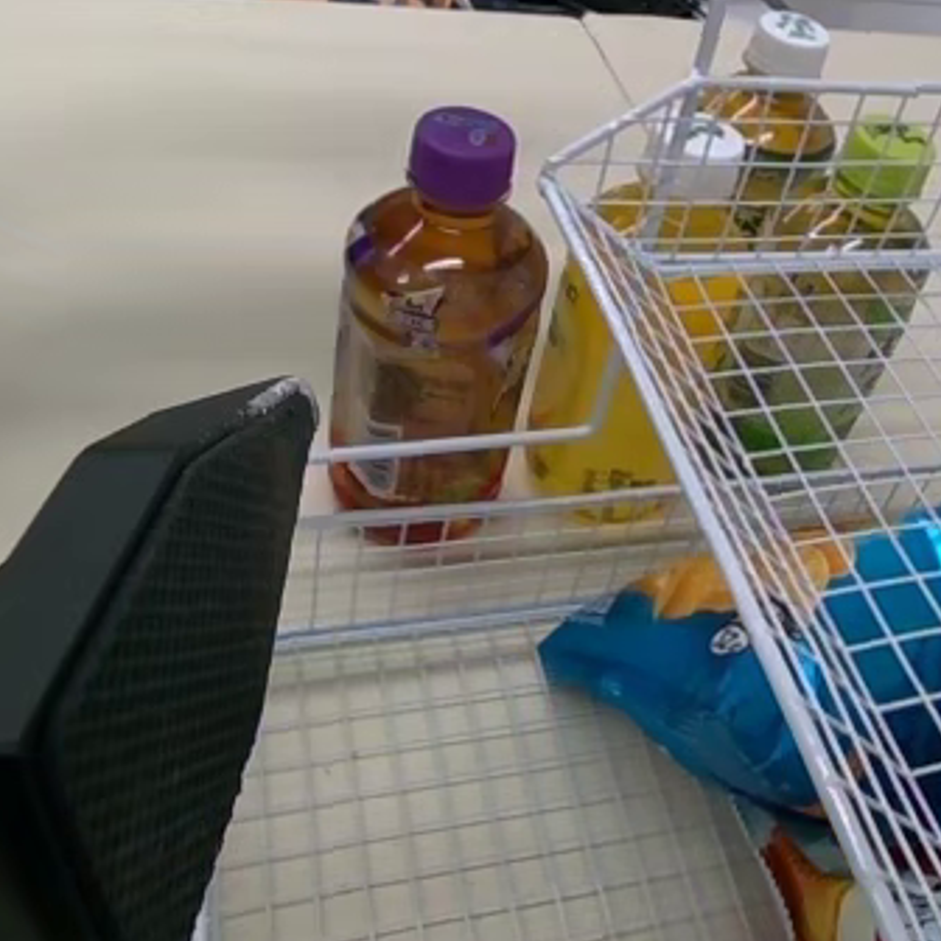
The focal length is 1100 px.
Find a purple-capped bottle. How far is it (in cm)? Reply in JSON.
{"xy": [443, 289], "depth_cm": 31.0}
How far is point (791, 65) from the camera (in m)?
0.39
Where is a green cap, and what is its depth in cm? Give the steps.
Pixel: (886, 158)
Edge pixels: (844, 148), (924, 175)
Size in pixels = √((924 - 844)² + (175 - 148)²) = 84 px
True size ≈ 2.6 cm
Depth = focal length × true size / size in pixels = 1100 × 2.6 / 84 = 34.0 cm
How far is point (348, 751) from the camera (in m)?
0.31
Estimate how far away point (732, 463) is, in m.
0.22
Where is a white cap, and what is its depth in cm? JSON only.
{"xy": [791, 40], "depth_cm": 38.8}
